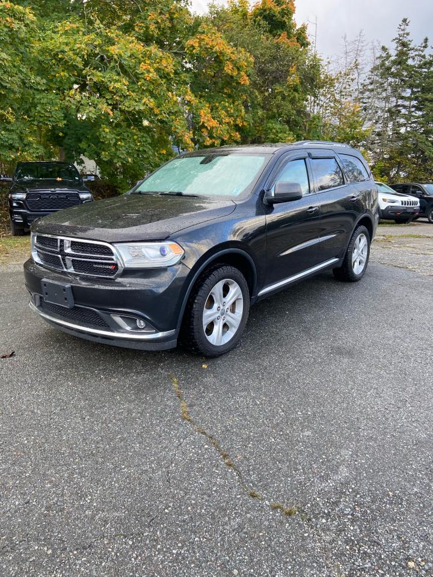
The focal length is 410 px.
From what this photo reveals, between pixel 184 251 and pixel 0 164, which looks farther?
pixel 0 164

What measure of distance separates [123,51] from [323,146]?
7679mm

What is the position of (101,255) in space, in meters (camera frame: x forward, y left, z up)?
(2.89, 0.81, 0.23)

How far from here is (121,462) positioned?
7.28 feet

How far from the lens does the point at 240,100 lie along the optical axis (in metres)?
15.1

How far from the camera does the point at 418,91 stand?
111ft

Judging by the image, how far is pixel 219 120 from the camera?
14.0 m

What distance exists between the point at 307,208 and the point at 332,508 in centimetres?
303

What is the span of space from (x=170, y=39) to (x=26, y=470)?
1480 centimetres

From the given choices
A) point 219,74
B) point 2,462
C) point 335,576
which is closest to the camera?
point 335,576

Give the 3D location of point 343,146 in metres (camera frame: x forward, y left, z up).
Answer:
(5.45, -1.69, 1.89)

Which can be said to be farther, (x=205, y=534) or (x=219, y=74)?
(x=219, y=74)

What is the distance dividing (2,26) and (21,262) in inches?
209

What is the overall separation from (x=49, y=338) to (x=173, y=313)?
150 cm

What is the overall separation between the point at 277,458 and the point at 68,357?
6.44 ft

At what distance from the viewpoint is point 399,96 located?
34.0 m

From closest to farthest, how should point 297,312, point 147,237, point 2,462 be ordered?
point 2,462 → point 147,237 → point 297,312

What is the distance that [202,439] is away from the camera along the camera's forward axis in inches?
95.6

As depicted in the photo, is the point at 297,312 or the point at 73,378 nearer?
the point at 73,378

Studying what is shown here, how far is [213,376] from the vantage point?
10.3ft

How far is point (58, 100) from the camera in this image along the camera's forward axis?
10203mm

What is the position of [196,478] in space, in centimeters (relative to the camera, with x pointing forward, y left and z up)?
(211, 10, -98)

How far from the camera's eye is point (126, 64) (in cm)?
1048
